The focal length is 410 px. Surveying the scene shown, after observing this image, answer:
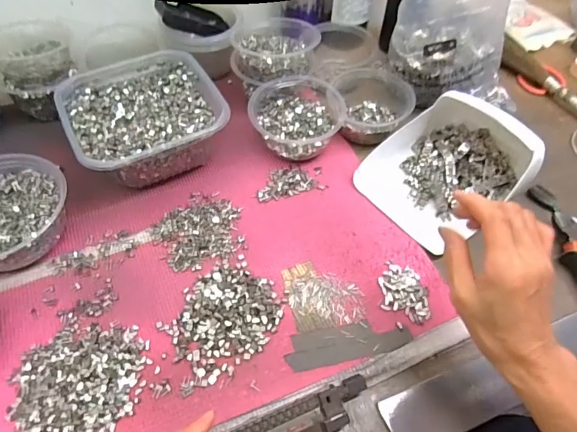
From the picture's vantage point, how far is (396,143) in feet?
1.74

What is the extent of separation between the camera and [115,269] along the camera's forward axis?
1.418ft

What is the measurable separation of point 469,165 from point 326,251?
207mm

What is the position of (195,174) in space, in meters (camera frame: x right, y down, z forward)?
(-0.117, -0.053, 0.511)

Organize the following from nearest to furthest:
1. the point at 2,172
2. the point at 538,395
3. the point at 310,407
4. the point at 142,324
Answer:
the point at 538,395, the point at 310,407, the point at 142,324, the point at 2,172

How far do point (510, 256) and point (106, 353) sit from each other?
0.35m

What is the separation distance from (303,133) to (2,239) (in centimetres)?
34.3

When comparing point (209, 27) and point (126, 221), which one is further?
point (209, 27)

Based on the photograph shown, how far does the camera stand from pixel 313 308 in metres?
0.41

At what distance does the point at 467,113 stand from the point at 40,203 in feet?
1.70

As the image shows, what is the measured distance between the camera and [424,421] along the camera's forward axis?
1.181ft

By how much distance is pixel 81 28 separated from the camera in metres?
0.55

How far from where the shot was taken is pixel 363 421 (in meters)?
0.36

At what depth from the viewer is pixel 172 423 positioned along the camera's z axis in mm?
350

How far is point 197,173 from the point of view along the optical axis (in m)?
0.51

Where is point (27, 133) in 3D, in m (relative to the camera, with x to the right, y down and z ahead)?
(-0.354, -0.113, 0.552)

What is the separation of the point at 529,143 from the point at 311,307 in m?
0.30

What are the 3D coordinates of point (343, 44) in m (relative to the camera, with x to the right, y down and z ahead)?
(0.093, -0.288, 0.683)

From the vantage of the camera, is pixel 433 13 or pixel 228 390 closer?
pixel 228 390

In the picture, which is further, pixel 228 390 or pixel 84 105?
pixel 84 105

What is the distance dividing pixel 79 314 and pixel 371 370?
0.29m

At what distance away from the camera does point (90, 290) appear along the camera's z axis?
0.42 metres

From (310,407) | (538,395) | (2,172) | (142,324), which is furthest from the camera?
(2,172)
